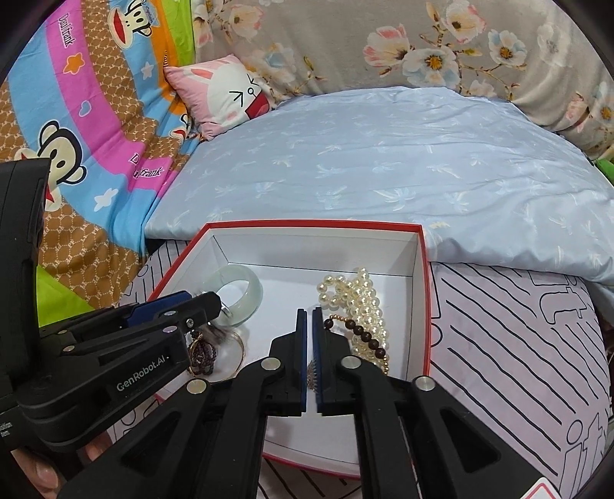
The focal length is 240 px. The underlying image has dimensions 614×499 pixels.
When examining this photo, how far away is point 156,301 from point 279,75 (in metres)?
0.998

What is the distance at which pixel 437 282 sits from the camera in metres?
0.209

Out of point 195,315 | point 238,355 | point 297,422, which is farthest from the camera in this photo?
point 238,355

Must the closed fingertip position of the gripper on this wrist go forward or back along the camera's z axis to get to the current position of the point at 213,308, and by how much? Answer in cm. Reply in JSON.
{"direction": "forward", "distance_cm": 2.4}

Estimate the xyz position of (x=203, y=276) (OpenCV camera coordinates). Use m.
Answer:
(-0.120, 0.021, 0.255)

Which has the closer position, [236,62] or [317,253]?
[317,253]

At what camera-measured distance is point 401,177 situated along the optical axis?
0.966ft

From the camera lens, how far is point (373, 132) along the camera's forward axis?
0.437 meters

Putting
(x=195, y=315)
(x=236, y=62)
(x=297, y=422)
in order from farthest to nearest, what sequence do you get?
1. (x=236, y=62)
2. (x=297, y=422)
3. (x=195, y=315)

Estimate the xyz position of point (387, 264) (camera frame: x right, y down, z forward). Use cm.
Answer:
(7.6, 0.6, 22.0)

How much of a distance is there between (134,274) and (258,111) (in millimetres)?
756

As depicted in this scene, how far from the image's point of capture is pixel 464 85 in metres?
0.571

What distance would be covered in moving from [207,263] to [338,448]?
231mm

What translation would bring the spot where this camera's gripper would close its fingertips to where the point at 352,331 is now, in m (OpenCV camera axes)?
(0.033, 0.019, 0.043)

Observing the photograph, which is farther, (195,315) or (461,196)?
(461,196)

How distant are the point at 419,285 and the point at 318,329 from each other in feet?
0.343

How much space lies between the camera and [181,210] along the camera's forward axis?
35.4 centimetres

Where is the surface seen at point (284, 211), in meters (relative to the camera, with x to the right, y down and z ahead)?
(-0.029, -0.057, 0.288)

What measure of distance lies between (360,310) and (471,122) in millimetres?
629

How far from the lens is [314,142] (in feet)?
1.431

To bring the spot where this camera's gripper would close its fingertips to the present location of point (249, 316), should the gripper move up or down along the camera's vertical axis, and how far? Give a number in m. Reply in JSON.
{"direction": "down", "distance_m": 0.022}

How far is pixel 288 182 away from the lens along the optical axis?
338 mm

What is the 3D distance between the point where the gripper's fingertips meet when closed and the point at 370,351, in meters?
0.061

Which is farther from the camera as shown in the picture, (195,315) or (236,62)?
(236,62)

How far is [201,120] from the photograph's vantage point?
0.658 meters

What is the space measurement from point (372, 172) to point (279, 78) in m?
0.805

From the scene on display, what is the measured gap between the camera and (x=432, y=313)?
0.189 m
